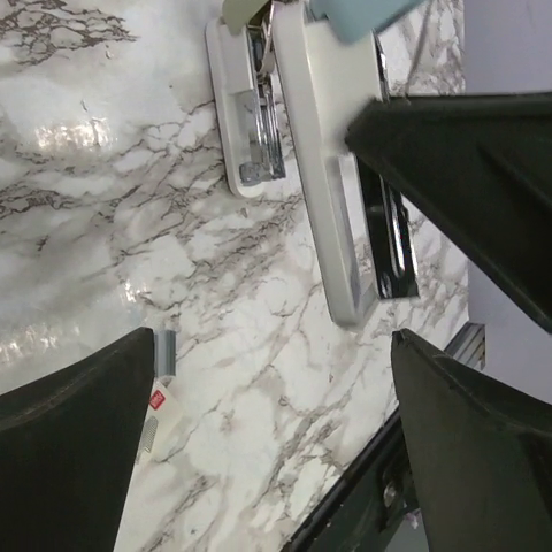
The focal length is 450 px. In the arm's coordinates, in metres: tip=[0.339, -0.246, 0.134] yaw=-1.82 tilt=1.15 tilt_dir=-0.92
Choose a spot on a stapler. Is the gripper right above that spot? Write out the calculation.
Stapler: at (321, 48)
Going straight down, the gripper lands at: (87, 310)
Offset right in the picture ~ -0.003 m
Offset up in the picture ~ 0.086 m
Picture right, in the arm's axes = (cos(yaw), sin(yaw)) = (cos(-1.82), sin(-1.82)) = (-0.247, -0.969)
Picture up, in the arm's axes = (-sin(yaw), cos(yaw)) = (0.969, -0.247)
Move = offset right * picture right + offset up * picture up = -0.003 * (-0.247, -0.969) + 0.086 * (0.969, -0.247) = (0.084, -0.018) m
Goal = tip + move = (0.339, -0.246) + (0.084, -0.018) = (0.423, -0.264) m
Length of the move = sqrt(0.084**2 + (-0.018)**2) = 0.086 m
Lined up (within 0.02 m)? 0.086 >= 0.02, so no
